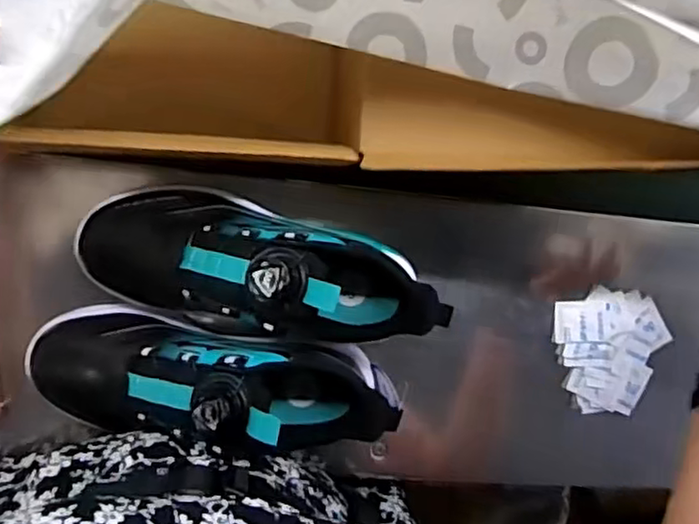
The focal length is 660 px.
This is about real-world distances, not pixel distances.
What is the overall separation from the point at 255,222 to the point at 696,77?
0.280 meters

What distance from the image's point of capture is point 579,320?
1.808 feet

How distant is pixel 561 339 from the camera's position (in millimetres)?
552

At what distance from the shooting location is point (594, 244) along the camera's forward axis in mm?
690

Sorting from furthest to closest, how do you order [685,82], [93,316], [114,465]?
[93,316], [114,465], [685,82]

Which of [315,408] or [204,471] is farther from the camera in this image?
[315,408]

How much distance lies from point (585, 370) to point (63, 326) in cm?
41.5

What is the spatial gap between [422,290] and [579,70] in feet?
0.523

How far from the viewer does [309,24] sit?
40.4cm

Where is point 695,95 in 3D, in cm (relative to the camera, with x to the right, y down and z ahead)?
(18.9, -9.1, 36.7)

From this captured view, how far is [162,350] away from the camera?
43.2 centimetres

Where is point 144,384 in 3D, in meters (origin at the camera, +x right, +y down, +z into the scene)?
(-0.136, 0.081, 0.432)

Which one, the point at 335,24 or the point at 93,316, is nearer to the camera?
the point at 335,24

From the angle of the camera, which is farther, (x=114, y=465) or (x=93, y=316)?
(x=93, y=316)

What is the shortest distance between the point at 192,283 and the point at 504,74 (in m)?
0.234

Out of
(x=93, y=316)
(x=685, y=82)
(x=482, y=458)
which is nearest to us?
(x=685, y=82)

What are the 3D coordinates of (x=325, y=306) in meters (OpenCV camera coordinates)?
(-0.015, 0.027, 0.396)

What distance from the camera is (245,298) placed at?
42.2 centimetres

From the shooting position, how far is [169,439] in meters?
0.430

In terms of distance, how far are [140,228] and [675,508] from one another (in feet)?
1.252

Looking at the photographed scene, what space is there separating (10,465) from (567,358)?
43.8cm

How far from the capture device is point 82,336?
0.473 m

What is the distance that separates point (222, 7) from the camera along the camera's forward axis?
407 millimetres
